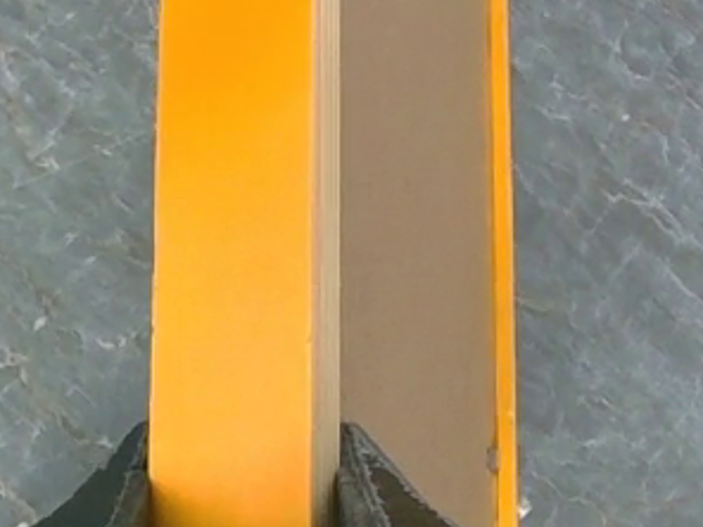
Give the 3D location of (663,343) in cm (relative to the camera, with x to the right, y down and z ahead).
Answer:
(13.8, 3.6, 47.2)

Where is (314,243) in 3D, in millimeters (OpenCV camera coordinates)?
(-5, -2, 119)

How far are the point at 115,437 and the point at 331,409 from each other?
294 millimetres

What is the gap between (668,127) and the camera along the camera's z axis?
1.610 feet

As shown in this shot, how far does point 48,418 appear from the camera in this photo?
38.7cm

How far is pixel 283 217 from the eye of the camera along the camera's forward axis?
0.119 m

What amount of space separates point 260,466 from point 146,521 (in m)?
0.014

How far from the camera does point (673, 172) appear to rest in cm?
48.8

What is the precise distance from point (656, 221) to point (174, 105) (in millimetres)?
391

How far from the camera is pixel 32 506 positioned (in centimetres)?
37.9

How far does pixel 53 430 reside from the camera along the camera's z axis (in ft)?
1.269

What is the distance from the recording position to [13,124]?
40.2 centimetres

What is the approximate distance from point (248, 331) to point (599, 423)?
0.365 m

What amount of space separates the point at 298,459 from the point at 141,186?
0.315 meters

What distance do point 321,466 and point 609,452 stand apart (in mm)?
363

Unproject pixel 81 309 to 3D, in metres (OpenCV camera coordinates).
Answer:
(-0.107, 0.018, 0.398)

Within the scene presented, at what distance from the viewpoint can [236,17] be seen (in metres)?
0.125

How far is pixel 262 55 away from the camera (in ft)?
0.404
